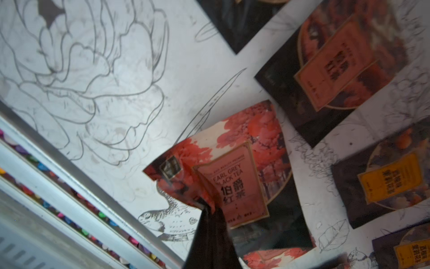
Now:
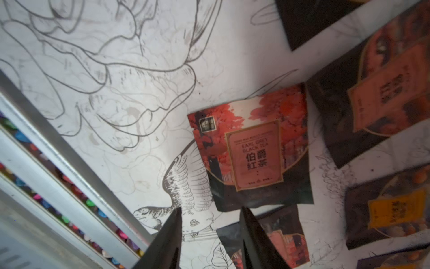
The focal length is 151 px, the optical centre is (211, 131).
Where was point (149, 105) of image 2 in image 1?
[131, 123]
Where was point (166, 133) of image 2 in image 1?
[150, 144]
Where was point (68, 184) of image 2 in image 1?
[82, 201]
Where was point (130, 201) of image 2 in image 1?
[133, 208]
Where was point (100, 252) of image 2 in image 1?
[118, 259]
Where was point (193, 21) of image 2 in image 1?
[150, 51]
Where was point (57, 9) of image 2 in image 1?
[52, 67]
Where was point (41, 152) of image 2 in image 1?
[58, 177]
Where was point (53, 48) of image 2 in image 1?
[54, 95]
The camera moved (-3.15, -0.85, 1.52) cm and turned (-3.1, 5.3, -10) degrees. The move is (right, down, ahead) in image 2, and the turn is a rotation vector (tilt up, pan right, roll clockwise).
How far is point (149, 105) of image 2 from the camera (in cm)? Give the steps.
Same point in image 1: (131, 123)
Lens distortion: small
With the camera's turn undone = (131, 123) rotated by (3.1, -5.3, 10) degrees = (115, 98)
Parallax in x = 115 - 149 = -34 px
Pixels from centre = 115 - 211 = -96 px
Depth = (focal length * move right - pixels from centre * move ahead) / parallax = (151 * (-3.15) - (-96) * 1.52) / (-34) = (-475.65 - (-145.92)) / (-34) = -329.73 / (-34) = 9.7 cm
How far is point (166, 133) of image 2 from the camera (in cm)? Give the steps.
Same point in image 1: (150, 144)
Lens distortion: small
With the camera's turn undone = (150, 144) rotated by (3.1, -5.3, 10) degrees = (133, 124)
Parallax in x = 133 - 166 = -33 px
Pixels from centre = 133 - 211 = -78 px
Depth = (focal length * move right - pixels from centre * move ahead) / parallax = (151 * (-3.15) - (-78) * 1.52) / (-33) = (-475.65 - (-118.56)) / (-33) = -357.09 / (-33) = 10.8 cm
